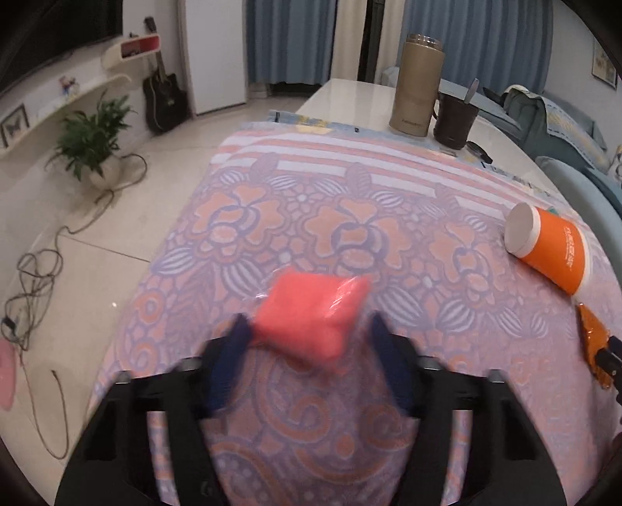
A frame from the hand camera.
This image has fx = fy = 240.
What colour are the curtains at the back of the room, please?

Blue-grey and cream

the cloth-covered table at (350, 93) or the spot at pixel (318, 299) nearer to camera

The spot at pixel (318, 299) is the nearer one.

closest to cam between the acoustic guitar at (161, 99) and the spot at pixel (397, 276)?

It looks like the spot at pixel (397, 276) is nearer.

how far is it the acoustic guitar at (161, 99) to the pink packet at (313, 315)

About 1971 millimetres.

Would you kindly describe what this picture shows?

A gripper reaches towards a pinkish-red packet on a table covered with a patterned cloth, with a paper cup lying on its side, a flask and a mug nearby, and a living room behind.

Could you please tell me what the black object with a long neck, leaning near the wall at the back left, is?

It is a guitar.

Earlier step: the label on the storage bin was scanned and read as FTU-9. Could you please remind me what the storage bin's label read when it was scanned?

The storage bin's label read FTU-9.

